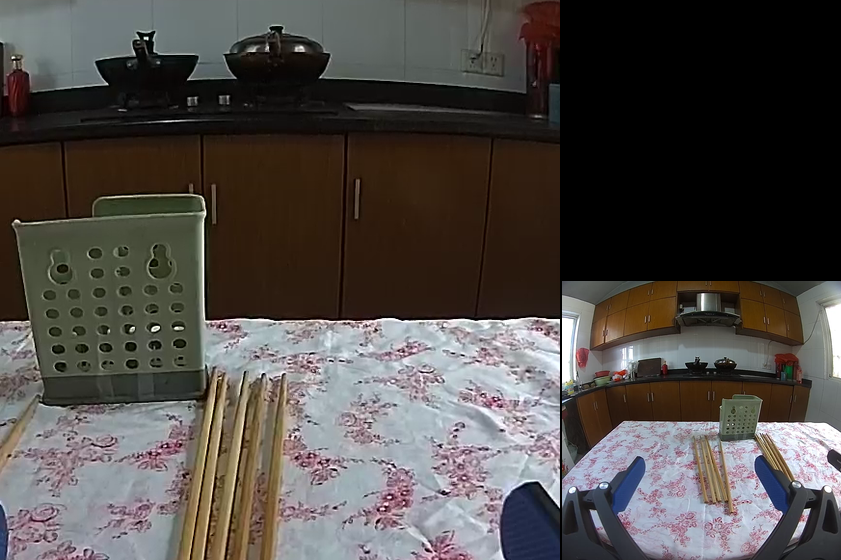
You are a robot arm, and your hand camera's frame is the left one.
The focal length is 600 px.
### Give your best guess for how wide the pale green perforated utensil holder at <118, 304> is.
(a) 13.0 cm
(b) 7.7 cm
(a)

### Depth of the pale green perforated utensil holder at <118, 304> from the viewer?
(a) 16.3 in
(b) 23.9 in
(a)

